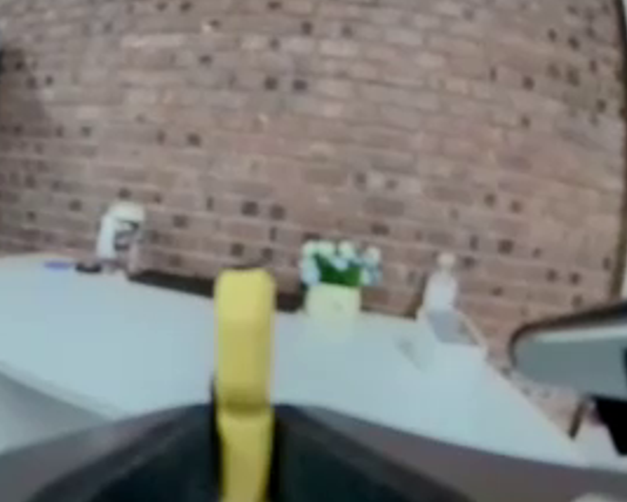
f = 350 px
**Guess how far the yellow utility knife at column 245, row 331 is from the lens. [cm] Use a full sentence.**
The yellow utility knife at column 245, row 331 sits 8.7 cm from the camera.

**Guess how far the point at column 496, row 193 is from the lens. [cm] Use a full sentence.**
The point at column 496, row 193 sits 92.9 cm from the camera.

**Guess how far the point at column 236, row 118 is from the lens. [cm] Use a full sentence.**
The point at column 236, row 118 sits 88.7 cm from the camera.

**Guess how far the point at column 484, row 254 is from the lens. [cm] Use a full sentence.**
The point at column 484, row 254 sits 94.5 cm from the camera.

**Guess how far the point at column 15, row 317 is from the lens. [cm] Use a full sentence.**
The point at column 15, row 317 sits 44.1 cm from the camera.

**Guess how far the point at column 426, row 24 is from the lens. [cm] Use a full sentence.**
The point at column 426, row 24 sits 87.7 cm from the camera.

